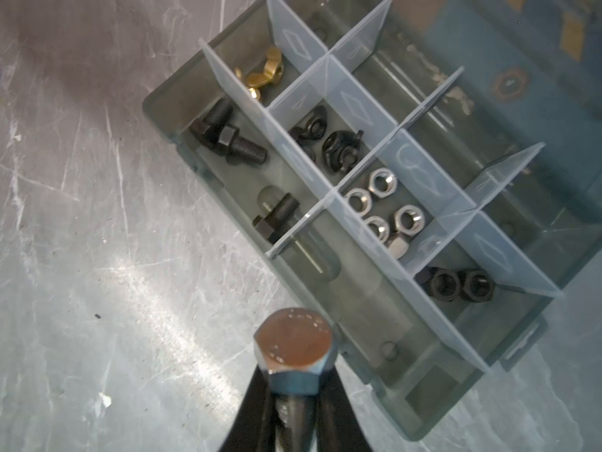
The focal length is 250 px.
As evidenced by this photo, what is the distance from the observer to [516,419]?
212 mm

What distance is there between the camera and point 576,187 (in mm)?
182

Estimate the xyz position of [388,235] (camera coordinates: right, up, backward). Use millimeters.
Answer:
(76, -8, -224)

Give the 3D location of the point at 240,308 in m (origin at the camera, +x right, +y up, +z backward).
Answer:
(-0.054, -0.067, -0.223)

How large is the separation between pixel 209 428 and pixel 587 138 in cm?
40.8

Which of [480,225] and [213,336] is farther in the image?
[213,336]

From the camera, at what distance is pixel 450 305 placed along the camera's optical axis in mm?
219

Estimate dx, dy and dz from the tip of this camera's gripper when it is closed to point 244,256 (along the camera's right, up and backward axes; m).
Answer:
(-0.048, 0.022, -0.132)

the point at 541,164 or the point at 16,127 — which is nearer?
the point at 541,164

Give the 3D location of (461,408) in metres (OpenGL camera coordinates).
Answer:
(0.131, -0.139, -0.214)

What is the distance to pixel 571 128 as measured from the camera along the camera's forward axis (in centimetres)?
23.2

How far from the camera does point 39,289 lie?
0.228 metres

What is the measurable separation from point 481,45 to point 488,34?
0.045 feet

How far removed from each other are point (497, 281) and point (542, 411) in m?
0.102

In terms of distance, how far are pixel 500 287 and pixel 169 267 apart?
0.284 m

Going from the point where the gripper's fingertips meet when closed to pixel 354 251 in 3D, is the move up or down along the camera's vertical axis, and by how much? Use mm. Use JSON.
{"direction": "up", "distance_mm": 28}

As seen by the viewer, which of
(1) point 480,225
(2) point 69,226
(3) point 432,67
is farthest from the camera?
(2) point 69,226

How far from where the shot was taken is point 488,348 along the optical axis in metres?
0.178

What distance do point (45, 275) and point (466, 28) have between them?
0.453 m

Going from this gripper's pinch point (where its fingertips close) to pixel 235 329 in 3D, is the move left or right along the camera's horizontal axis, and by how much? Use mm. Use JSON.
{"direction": "left", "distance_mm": 54}

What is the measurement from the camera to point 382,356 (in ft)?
0.710

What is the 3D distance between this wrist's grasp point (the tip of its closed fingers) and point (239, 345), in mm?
143

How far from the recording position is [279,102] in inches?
7.19

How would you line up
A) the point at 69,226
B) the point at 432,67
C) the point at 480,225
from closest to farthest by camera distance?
1. the point at 480,225
2. the point at 432,67
3. the point at 69,226

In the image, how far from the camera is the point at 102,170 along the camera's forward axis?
237 mm

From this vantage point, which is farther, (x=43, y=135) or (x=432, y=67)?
(x=43, y=135)

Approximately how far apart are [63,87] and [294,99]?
24.2 centimetres
